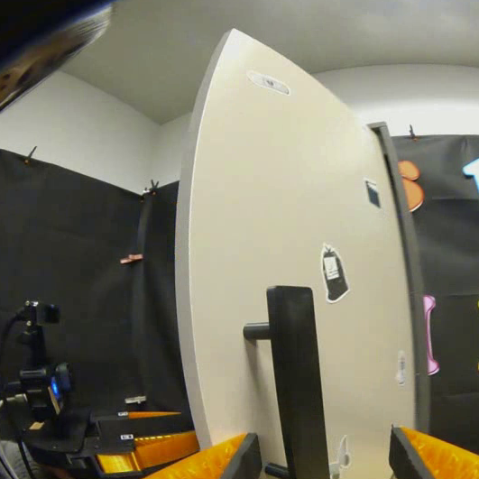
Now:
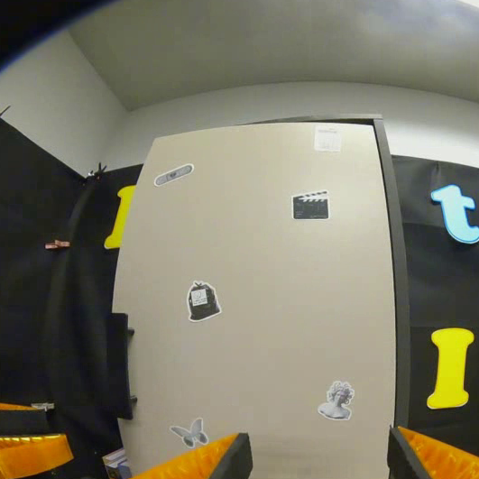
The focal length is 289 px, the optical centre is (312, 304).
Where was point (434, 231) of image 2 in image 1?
[470, 204]
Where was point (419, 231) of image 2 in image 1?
[457, 205]
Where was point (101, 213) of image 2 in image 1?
[164, 224]
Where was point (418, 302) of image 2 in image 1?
[462, 272]
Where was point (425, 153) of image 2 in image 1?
[452, 128]
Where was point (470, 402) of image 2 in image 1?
out of view
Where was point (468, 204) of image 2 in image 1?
out of view
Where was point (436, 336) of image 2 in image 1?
out of view
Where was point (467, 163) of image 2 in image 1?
out of view
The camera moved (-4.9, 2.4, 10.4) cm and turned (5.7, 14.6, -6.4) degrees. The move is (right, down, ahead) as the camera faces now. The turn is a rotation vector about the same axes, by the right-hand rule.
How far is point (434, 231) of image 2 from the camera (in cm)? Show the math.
Match in image 1: (470, 204)
Lens distortion: too large to triangulate
Depth by eye ≈ 84.8 cm
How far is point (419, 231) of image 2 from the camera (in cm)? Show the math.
Match in image 1: (457, 205)
Lens distortion: too large to triangulate
Depth by eye ≈ 84.7 cm
